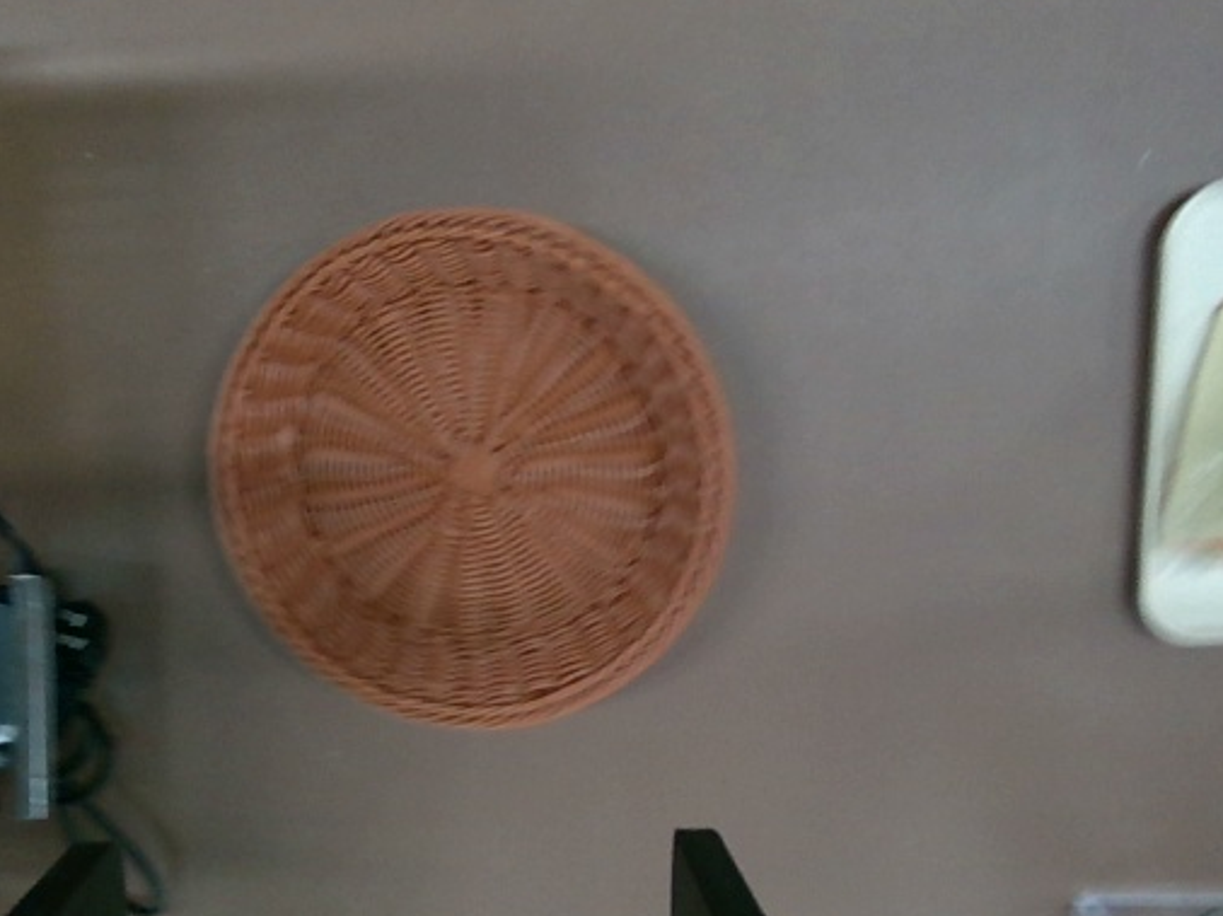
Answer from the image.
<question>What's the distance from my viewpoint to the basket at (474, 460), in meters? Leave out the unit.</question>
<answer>0.563</answer>
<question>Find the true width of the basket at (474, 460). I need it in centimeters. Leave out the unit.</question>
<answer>29.2</answer>
